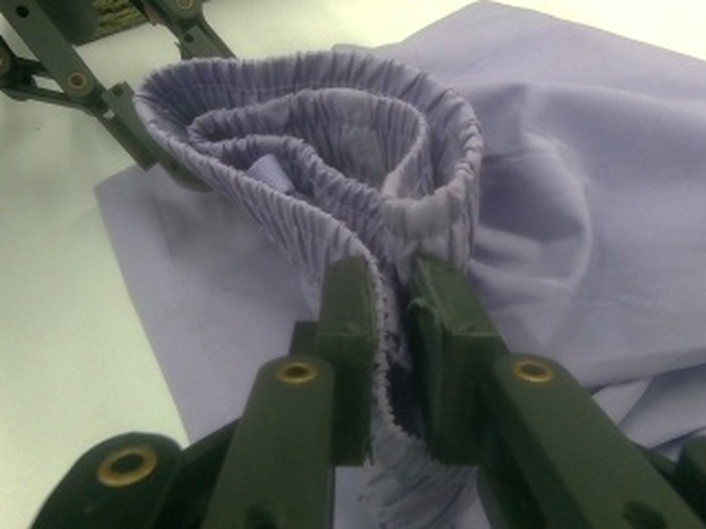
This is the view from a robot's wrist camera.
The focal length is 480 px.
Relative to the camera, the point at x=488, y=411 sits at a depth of 6.9 centimetres.
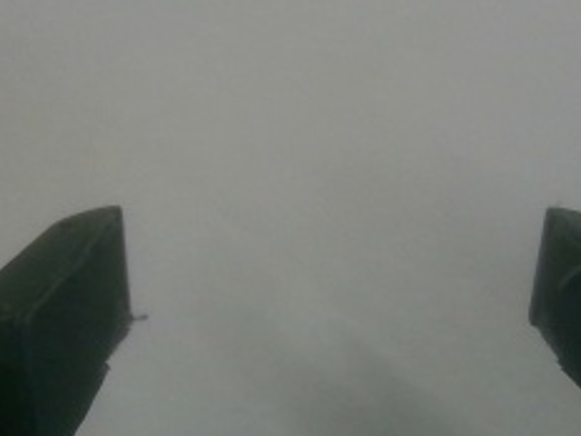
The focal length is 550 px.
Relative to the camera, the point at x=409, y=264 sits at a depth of 16.1 centimetres.
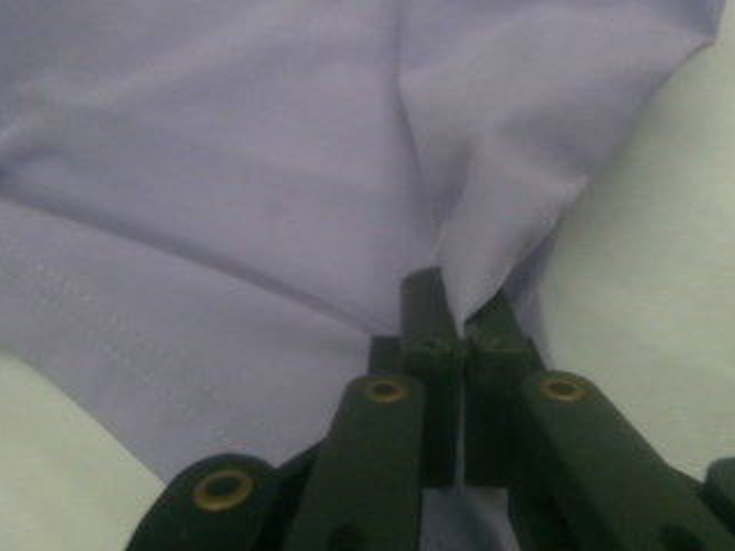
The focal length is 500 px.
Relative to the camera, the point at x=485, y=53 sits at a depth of 11.1 centimetres.
